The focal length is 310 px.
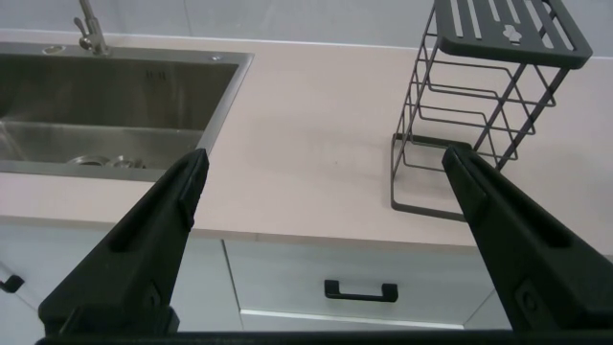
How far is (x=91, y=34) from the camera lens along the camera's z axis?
615mm

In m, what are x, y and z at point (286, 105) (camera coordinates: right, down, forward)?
(-0.032, -0.116, 0.516)

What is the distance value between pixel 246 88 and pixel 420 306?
0.445 meters

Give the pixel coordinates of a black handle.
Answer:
[359, 296]

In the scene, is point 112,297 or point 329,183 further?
point 329,183

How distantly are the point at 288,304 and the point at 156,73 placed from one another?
1.701ft

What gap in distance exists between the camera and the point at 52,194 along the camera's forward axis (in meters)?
0.360

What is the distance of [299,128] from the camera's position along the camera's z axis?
0.468 metres

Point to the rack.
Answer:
(488,105)

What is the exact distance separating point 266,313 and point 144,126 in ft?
1.614

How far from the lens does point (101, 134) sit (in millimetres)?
689

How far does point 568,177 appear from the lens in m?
0.420

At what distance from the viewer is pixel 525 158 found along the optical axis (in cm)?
44.6

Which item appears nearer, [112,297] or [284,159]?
[112,297]

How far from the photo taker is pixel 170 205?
0.308 feet

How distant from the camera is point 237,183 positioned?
1.249 ft

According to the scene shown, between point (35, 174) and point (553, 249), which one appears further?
point (35, 174)

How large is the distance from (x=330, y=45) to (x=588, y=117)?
51.0cm

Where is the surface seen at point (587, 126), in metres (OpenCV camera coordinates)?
(0.466, -0.084, 0.522)
